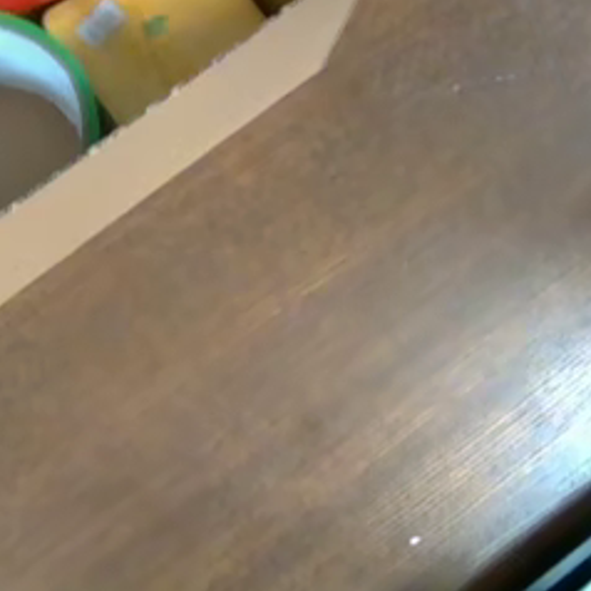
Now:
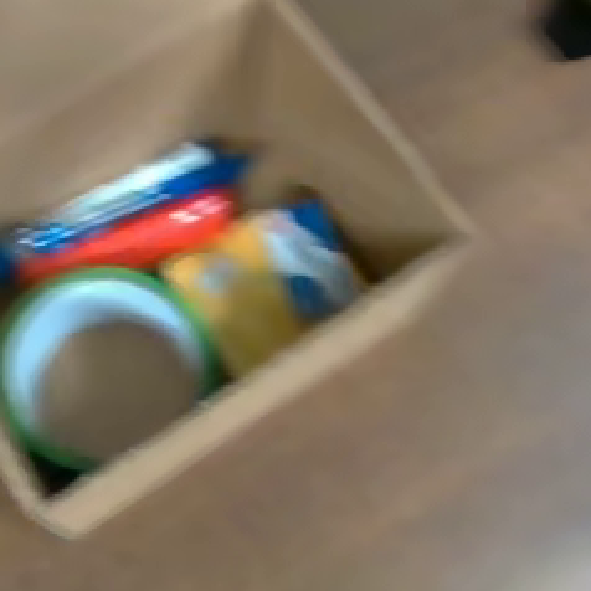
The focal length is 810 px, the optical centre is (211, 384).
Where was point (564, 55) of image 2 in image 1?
out of view
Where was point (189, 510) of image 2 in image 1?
[92, 291]
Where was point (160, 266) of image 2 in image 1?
[36, 13]
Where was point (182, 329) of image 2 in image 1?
[69, 87]
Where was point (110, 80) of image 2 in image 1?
out of view
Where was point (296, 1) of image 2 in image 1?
out of view
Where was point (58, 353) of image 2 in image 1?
out of view
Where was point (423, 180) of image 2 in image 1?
out of view
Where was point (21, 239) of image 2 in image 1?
out of view
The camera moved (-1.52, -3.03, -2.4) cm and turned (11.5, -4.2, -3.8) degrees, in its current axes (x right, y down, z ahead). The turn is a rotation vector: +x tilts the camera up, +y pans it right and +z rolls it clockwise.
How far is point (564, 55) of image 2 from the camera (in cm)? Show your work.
Same point in image 1: out of view, so can't triangulate
Depth by eye ≈ 21.7 cm
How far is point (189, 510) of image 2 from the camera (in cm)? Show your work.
Same point in image 1: (92, 291)
Lens distortion: small
With the camera's turn undone = (92, 291) rotated by (-11.5, 4.2, 3.8) degrees = (154, 449)
Disparity in y = 449 - 510 = -61 px
Pixels from centre = 449 - 384 = 65 px
Depth = (focal length * move down - pixels from centre * move ahead) / disparity = (810 * (-3.03) - 65 * (-2.4)) / (-61) = (-2454.3 - (-156)) / (-61) = -2298.3 / (-61) = 37.7 cm
